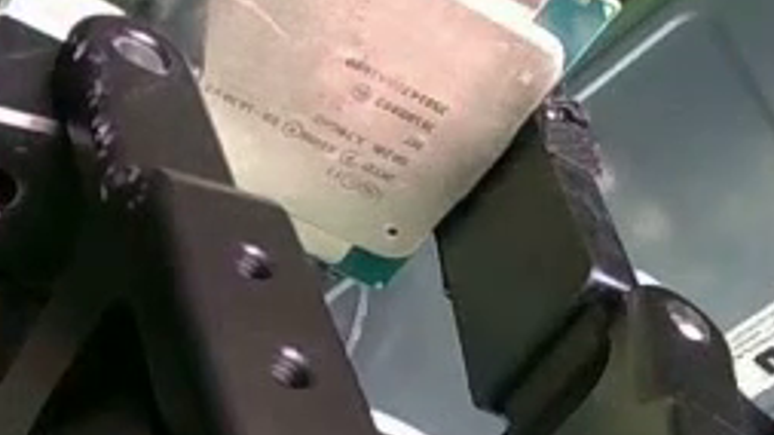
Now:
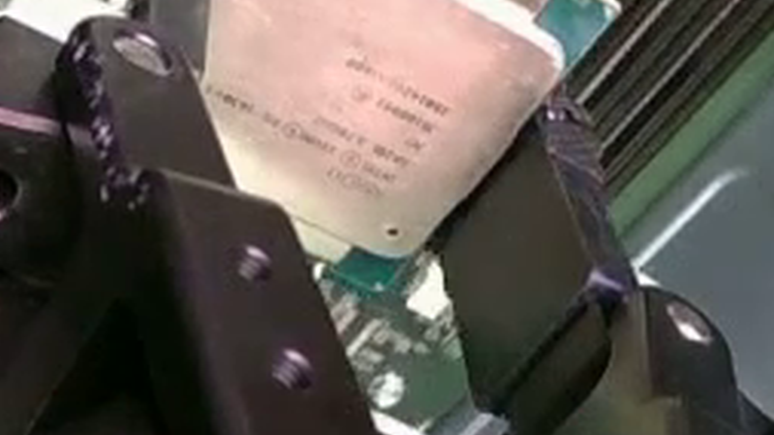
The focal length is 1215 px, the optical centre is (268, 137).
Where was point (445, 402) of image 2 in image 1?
hidden
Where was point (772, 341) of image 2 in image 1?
[705, 119]
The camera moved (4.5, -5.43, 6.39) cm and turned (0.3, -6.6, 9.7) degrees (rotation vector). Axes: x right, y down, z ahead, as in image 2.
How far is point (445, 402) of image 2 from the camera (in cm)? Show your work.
Same point in image 1: hidden, so can't triangulate
Depth ≈ 26.7 cm
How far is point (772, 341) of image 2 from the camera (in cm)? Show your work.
Same point in image 1: (705, 119)
Lens distortion: small
Corrected for the turn = (705, 119) rotated by (-0.3, 6.6, -9.7) degrees = (860, 35)
Shift in y = 35 − 341 = -306 px
Pixels from centre = 35 − 137 = -102 px
Depth = (focal length × move down − pixels from centre × move ahead) / shift = (1215 × (-5.43) − (-102) × 6.39) / (-306) = (-6597.45 − (-651.78)) / (-306) = -5945.67 / (-306) = 19.4 cm
